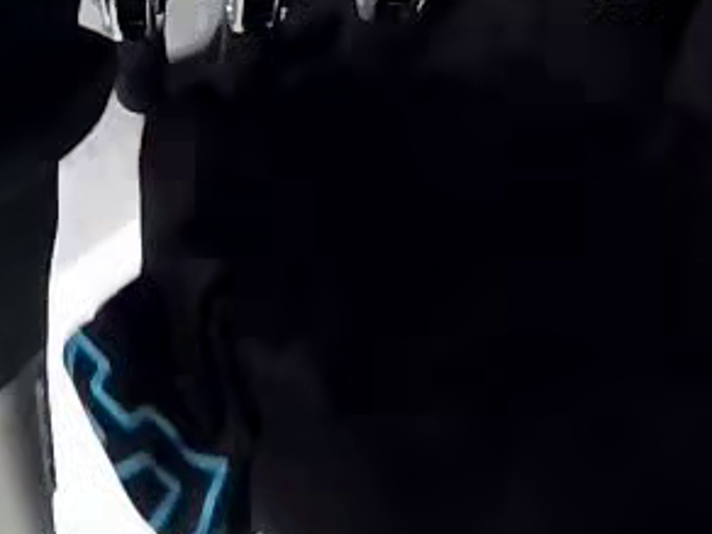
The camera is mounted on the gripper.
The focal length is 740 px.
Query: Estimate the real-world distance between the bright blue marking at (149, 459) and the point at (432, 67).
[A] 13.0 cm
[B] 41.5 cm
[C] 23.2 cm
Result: [A]
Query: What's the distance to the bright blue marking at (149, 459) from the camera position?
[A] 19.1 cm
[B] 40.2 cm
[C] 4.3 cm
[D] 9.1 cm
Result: [A]
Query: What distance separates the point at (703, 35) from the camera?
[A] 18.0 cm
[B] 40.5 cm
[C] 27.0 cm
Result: [A]
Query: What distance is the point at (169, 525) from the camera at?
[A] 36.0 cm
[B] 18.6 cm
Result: [B]
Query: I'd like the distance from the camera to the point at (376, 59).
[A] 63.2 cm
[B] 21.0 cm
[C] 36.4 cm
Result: [B]
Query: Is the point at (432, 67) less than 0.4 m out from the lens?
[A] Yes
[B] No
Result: [A]
